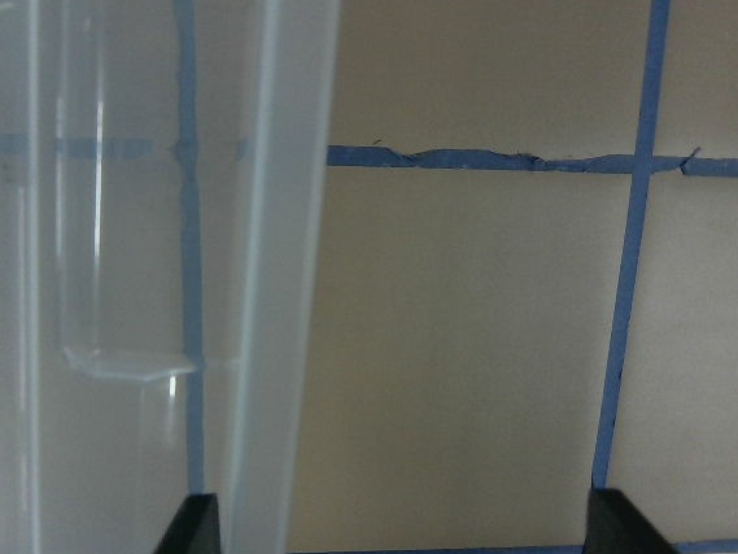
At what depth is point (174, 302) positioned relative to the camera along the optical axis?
0.318 metres

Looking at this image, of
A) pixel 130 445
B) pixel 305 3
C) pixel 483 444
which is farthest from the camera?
pixel 483 444

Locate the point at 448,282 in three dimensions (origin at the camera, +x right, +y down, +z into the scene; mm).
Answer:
(43, 3, 330)

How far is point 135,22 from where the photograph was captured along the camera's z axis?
0.942 ft

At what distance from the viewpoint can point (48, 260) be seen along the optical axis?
30.7cm

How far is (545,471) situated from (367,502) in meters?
0.108

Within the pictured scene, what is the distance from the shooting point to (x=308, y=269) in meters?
0.321

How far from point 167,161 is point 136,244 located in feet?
0.151

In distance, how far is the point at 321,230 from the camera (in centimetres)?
31.7

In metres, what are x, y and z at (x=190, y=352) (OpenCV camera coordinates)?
(-0.097, 0.041, 0.324)

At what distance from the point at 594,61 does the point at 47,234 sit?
29.2cm

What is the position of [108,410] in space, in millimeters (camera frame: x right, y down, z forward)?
(-143, 73, 326)

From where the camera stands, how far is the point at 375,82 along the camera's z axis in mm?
304

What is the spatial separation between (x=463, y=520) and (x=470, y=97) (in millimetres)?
244

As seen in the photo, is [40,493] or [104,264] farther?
[40,493]

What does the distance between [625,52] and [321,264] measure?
7.50 inches

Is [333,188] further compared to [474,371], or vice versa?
[474,371]

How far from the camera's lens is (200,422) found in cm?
33.3

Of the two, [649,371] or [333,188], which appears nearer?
[333,188]

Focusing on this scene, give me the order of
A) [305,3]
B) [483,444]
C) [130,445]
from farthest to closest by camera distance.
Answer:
[483,444], [130,445], [305,3]

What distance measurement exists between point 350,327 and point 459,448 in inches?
3.88

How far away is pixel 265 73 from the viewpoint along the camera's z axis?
29.8 cm

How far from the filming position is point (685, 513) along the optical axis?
1.238ft
